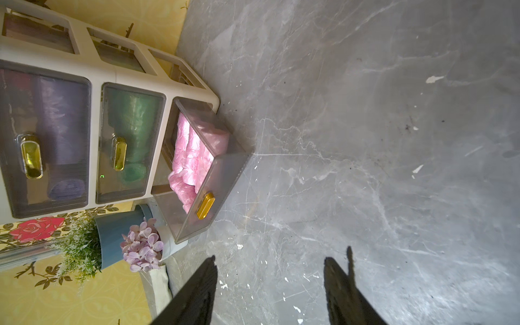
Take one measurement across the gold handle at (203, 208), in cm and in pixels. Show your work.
Real size ~ 4.4 cm
Edges: (198, 218), (212, 193)
Size in pixels = sqrt((212 - 198)**2 + (218 - 193)**2) = 29 px
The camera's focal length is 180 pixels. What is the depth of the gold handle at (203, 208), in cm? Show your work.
Depth = focal length * real size / size in pixels = 180 * 4.4 / 29 = 27.3 cm
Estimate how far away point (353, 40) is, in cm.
18.1
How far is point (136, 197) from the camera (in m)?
0.31
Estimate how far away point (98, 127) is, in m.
0.22
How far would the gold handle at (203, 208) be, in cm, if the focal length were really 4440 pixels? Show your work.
Depth = focal length * real size / size in pixels = 4440 * 4.4 / 29 = 673.7 cm
